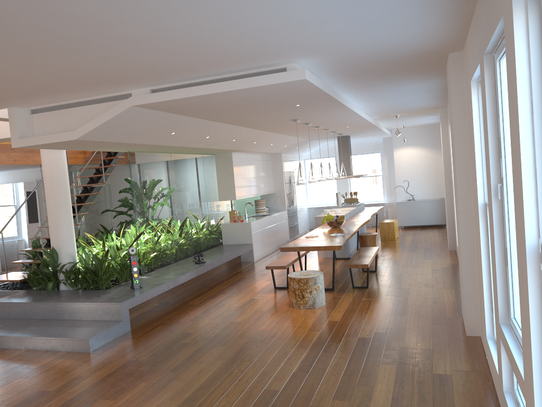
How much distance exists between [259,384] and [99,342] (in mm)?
2185

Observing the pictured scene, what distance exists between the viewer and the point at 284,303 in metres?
6.29

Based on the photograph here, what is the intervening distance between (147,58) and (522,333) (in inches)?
123

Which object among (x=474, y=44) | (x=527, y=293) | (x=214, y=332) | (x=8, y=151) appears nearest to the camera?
(x=527, y=293)

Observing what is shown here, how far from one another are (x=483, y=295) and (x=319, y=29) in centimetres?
254

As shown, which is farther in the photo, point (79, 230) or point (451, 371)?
point (79, 230)

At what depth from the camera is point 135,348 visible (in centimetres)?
502

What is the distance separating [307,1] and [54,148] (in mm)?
4069

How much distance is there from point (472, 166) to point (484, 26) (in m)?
1.65

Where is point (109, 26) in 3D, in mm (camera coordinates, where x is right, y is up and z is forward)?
(-995, 1090, 2898)

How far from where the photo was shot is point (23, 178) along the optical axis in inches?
426

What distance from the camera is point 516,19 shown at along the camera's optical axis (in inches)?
73.5

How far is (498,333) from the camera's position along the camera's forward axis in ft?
10.0

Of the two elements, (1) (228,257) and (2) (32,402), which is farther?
(1) (228,257)

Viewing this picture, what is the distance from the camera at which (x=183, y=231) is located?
8364mm

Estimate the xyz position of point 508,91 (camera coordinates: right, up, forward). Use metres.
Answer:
(1.05, 0.49, 2.08)

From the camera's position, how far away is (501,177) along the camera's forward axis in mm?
2903

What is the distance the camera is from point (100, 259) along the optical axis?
6771mm

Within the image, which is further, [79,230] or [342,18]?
[79,230]

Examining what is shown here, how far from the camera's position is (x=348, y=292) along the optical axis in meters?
6.55

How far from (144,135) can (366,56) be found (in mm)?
2905

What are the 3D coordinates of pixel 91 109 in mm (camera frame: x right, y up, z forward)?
(-1913, 998, 5012)

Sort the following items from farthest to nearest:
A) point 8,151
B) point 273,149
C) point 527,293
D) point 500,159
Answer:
point 273,149 > point 8,151 > point 500,159 > point 527,293
